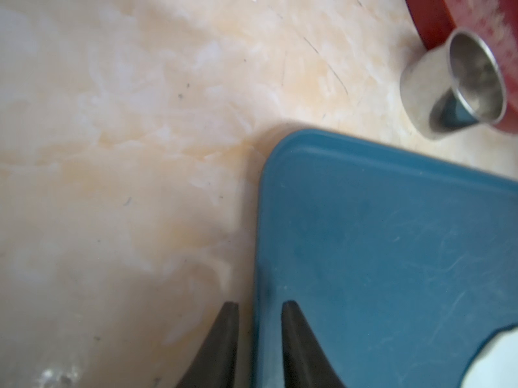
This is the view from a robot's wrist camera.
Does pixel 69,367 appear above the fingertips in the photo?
No.
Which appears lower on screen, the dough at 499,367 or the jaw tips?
The dough at 499,367.
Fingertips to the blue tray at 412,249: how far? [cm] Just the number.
11.8
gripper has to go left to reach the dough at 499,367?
No.
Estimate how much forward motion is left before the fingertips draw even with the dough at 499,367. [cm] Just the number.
2.3
